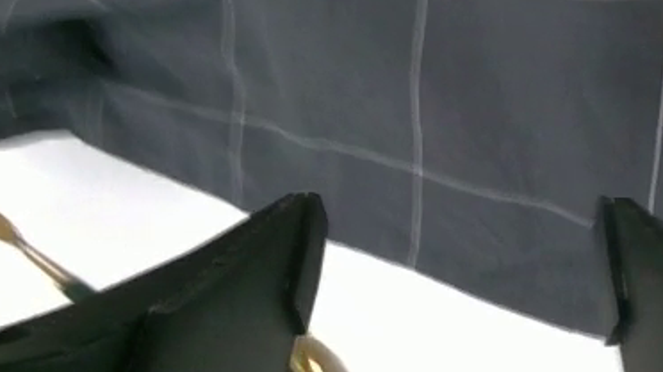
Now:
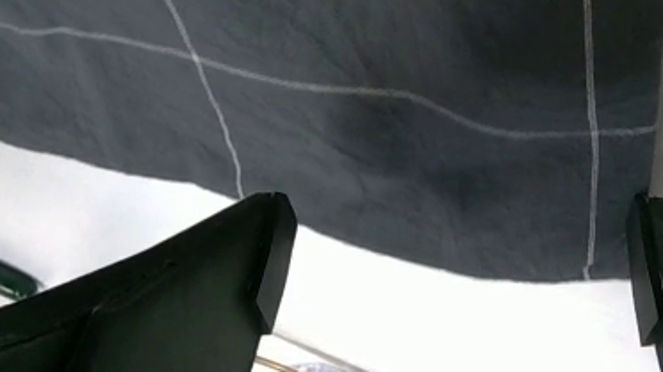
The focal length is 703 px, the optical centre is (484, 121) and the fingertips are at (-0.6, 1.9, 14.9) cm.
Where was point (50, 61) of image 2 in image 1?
[312, 166]
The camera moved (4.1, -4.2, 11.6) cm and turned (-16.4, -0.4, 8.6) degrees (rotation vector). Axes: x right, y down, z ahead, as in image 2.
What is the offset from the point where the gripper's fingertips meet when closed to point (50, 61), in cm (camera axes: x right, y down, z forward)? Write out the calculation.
Same point in image 1: (312, 166)
Lens distortion: small
Without the rotation = (312, 166) rotated by (16.4, 0.4, -8.6) degrees = (308, -11)
Disparity in x = 308 - 50 = 258 px
Pixels from centre = 308 - 484 = -176 px
Depth = (focal length * move right - pixels from centre * move ahead) / disparity = (703 * 4.1 - (-176) * 11.6) / 258 = (2882.3 - (-2041.6)) / 258 = 4923.9 / 258 = 19.1 cm
Right of the camera ≈ -12.0 cm
Down from the camera ≈ -1.7 cm
From the fingertips = (right, down, depth) - fingertips = (-12.0, -1.7, 19.1) - (-0.6, 1.9, 14.9) = (-11.4, -3.6, 4.2) cm
Would closing now pinch that exact spot? no
